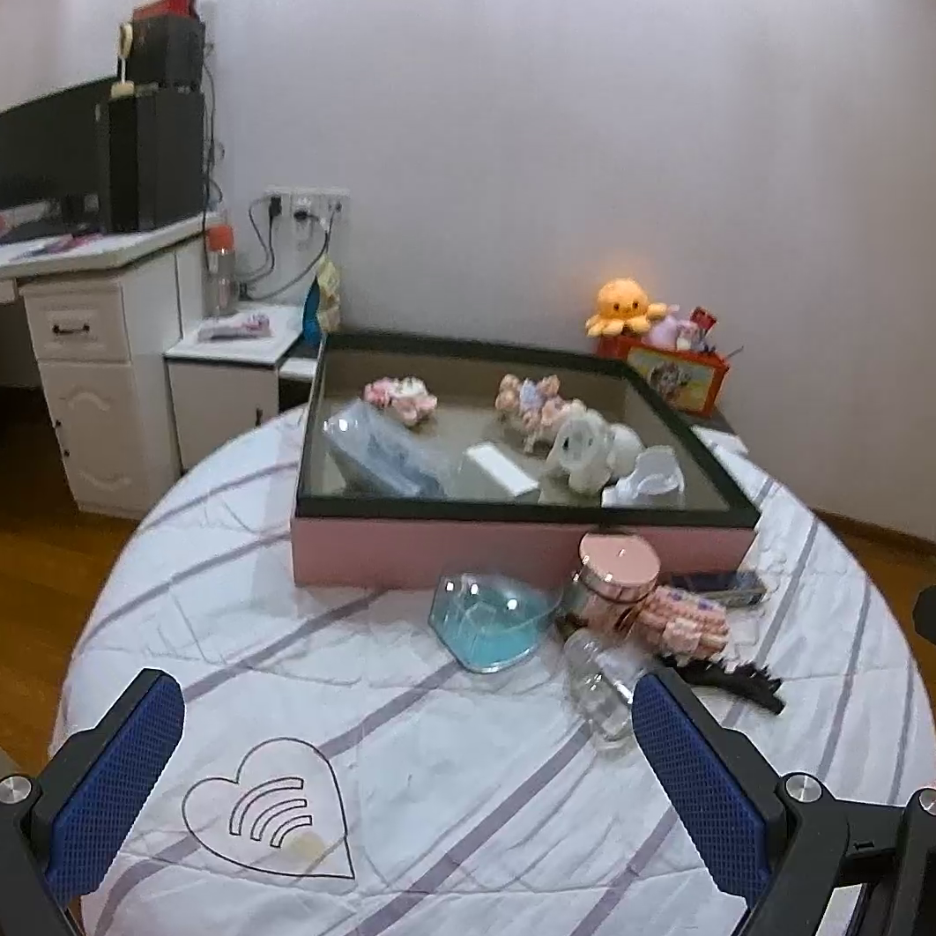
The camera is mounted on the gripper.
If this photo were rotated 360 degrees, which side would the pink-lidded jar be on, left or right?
right
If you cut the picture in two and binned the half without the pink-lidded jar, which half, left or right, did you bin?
left
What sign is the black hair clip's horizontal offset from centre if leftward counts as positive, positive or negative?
negative
